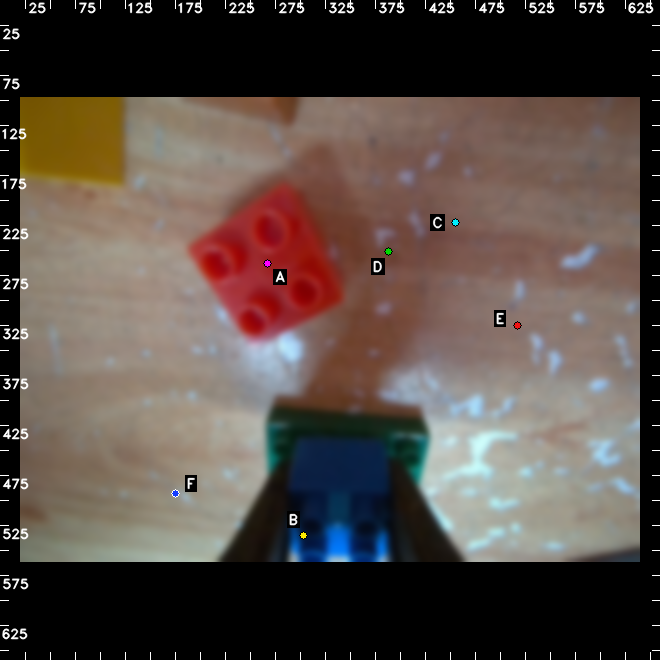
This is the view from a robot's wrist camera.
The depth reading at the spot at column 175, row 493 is 13.5 centimeters.
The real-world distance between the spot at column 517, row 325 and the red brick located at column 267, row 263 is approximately 8.8 centimeters.
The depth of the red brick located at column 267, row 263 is 6.9 centimeters.
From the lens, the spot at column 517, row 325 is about 9.1 centimeters away.
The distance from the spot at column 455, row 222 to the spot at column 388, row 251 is 2.2 centimeters.
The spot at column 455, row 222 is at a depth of 8.0 centimeters.
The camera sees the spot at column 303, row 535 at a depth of 7.8 centimeters.
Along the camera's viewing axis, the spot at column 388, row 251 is 8.5 centimeters out.
